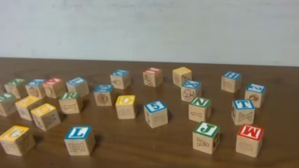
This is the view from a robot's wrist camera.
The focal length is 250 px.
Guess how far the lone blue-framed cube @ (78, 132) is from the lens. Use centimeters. about 36.3 centimeters
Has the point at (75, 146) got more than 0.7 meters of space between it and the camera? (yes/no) no
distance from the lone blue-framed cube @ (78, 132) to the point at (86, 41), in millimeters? about 377 millimeters
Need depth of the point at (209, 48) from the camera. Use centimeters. about 59.9 centimeters
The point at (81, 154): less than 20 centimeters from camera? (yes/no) no
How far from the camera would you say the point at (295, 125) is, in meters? about 0.368 meters
